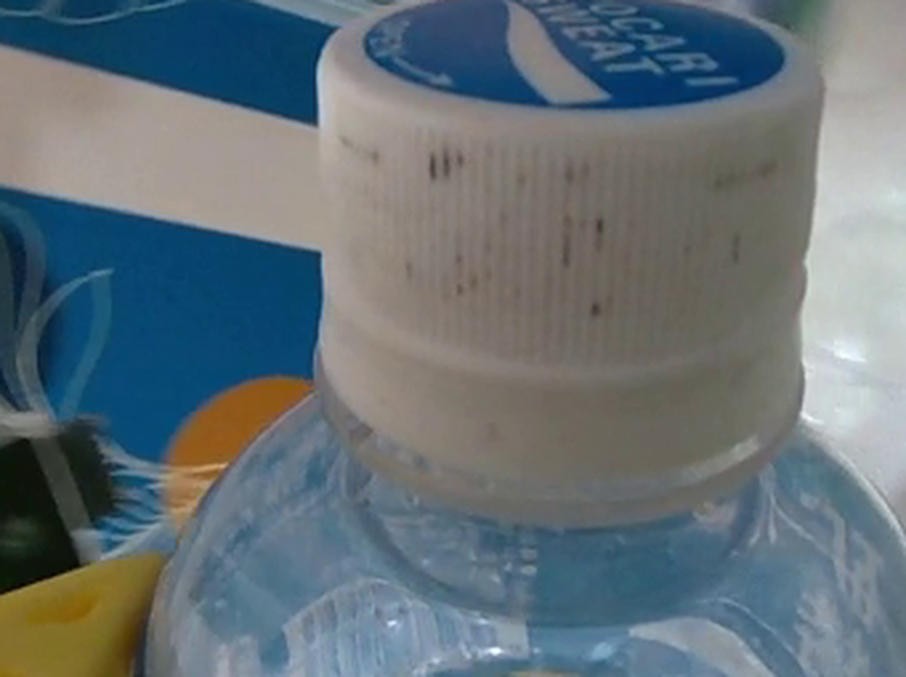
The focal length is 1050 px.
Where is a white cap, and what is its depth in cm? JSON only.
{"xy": [564, 240], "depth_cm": 6.4}
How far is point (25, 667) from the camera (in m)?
0.07
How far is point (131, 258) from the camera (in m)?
0.78
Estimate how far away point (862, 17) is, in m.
0.22
